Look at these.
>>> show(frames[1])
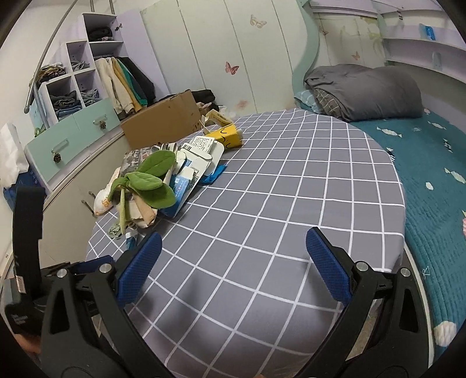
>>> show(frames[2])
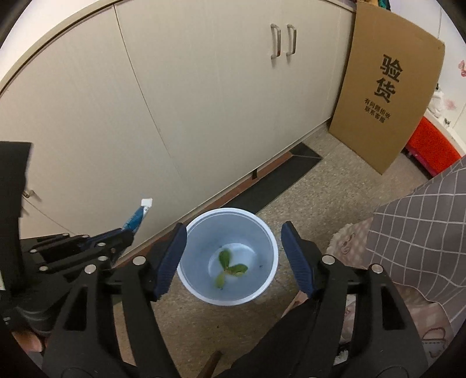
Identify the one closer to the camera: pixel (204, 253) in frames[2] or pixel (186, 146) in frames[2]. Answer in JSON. {"answer": "pixel (186, 146) in frames[2]"}
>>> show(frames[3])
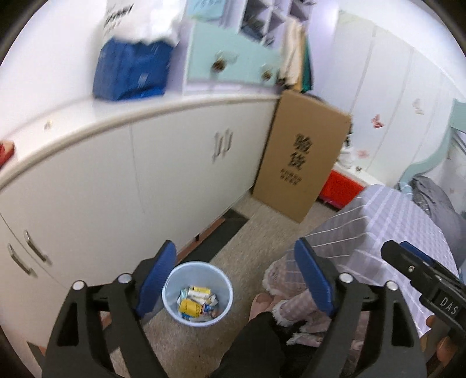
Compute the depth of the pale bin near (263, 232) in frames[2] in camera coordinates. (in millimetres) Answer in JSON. {"answer_mm": 422}
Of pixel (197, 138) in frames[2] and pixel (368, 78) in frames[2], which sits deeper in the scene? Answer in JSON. {"answer": "pixel (368, 78) in frames[2]"}
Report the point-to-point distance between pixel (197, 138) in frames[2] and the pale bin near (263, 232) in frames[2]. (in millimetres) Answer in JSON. {"answer_mm": 291}
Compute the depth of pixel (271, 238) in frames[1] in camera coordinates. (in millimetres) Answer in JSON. {"answer_mm": 161}
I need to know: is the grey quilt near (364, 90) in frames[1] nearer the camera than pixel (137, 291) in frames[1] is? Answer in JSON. {"answer": false}
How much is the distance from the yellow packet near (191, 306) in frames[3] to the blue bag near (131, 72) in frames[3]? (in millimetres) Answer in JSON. {"answer_mm": 867}
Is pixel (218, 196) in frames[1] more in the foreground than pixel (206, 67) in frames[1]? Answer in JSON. {"answer": true}
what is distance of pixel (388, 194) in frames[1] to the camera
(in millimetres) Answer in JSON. {"answer_mm": 144}
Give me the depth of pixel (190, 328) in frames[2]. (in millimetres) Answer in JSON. {"answer_mm": 466}
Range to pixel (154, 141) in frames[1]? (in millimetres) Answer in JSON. {"answer_mm": 1032}
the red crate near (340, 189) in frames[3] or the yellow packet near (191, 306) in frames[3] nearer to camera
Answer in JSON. {"answer": "yellow packet"}
